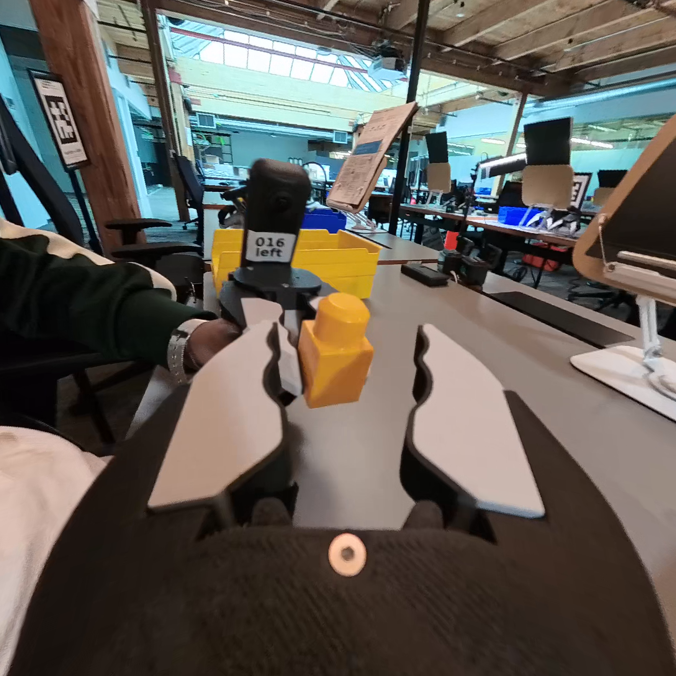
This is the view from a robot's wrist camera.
**Could you check which is nearer to the camera, the spot at (69, 40) or the spot at (85, 254)?
[A] the spot at (85, 254)
[B] the spot at (69, 40)**
[A]

**How far is the spot at (35, 31) from the spot at (63, 110)?
[A] 1.82 meters
[B] 4.99 meters
[C] 3.01 meters**
[B]

**Determine whether the spot at (608, 550) is located at a distance greater than 0.1 meters from the camera.
[A] No
[B] Yes**
[A]

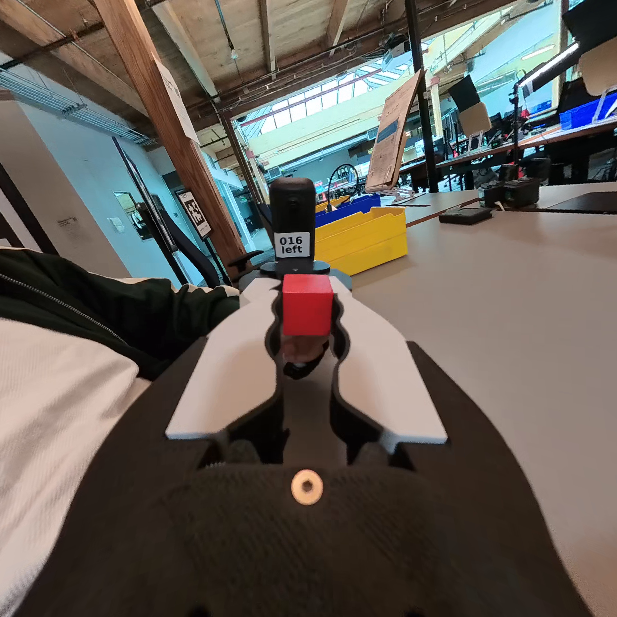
**Could you check which is nearer to the camera, the spot at (337, 350) or the spot at (532, 4)?
[A] the spot at (532, 4)
[B] the spot at (337, 350)**
[B]

**How far is the spot at (578, 382) from the spot at (176, 451)?
[A] 0.14 meters
[B] 0.54 meters
[C] 0.28 meters
[D] 1.05 meters**
[C]

**Determine whether the spot at (432, 18) is located at a distance greater than 7.7 meters from the camera.
[A] No
[B] Yes**
[A]

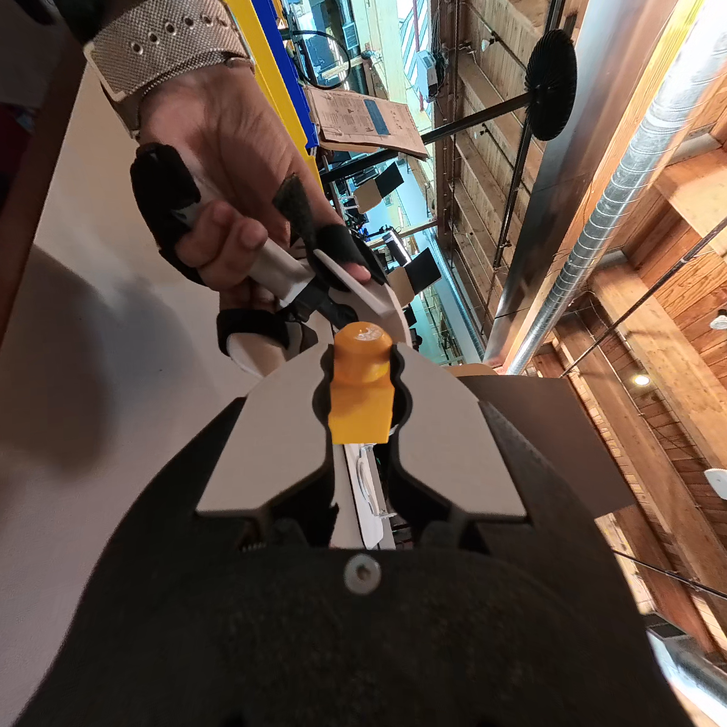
**Could you check which is nearer to the camera, the spot at (146, 251) or the spot at (352, 14)?
[A] the spot at (352, 14)
[B] the spot at (146, 251)**
[B]

**How far is the spot at (146, 251) from the spot at (590, 253)?
[A] 3.41 meters
[B] 7.09 meters**
[A]

**Determine whether the spot at (342, 22) is located at a distance greater than 8 meters from the camera.
[A] No
[B] Yes**
[A]

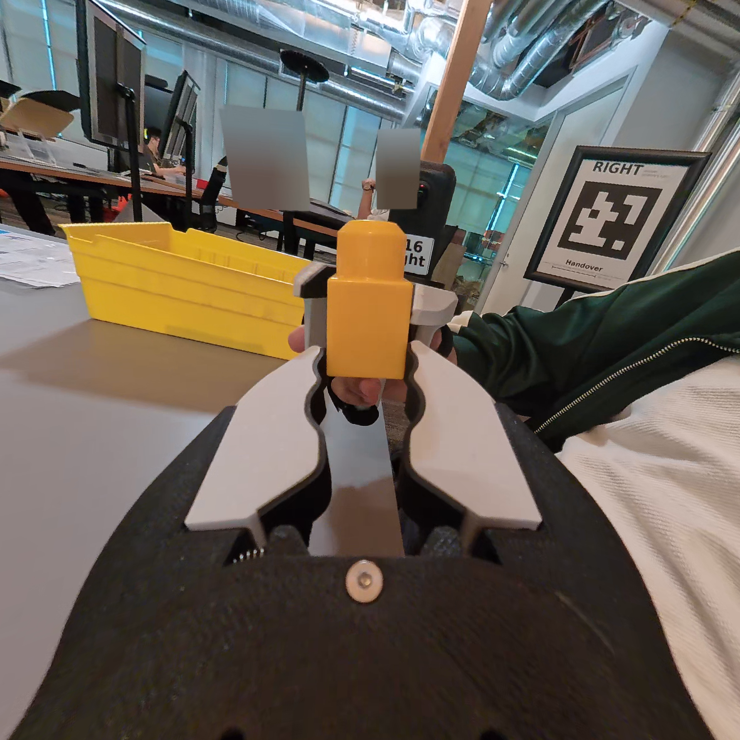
**Could you check which is nearer to the camera, the spot at (68, 160) or the spot at (707, 5)?
[A] the spot at (68, 160)
[B] the spot at (707, 5)**
[B]

**How far is the spot at (552, 226) from the spot at (254, 29)?
[A] 5.54 meters
[B] 2.96 meters**
[A]

**Determine whether the spot at (581, 464) is located at a distance greater than 0.5 meters from the camera.
[A] No
[B] Yes**
[A]

